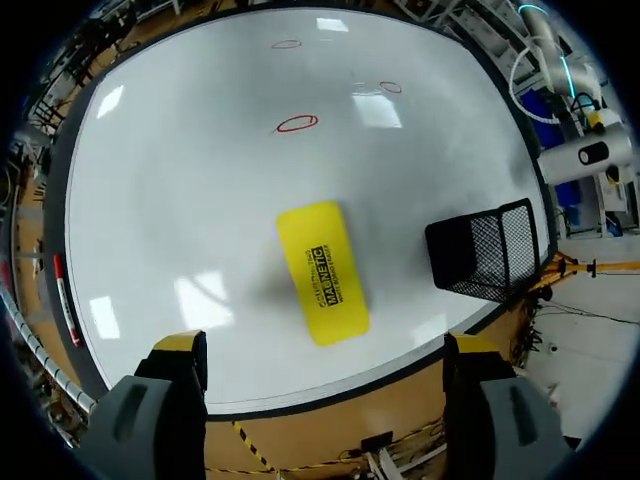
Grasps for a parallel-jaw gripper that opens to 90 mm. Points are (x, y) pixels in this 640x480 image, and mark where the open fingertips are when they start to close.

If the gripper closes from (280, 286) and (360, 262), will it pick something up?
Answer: Yes

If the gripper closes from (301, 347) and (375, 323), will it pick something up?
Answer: No

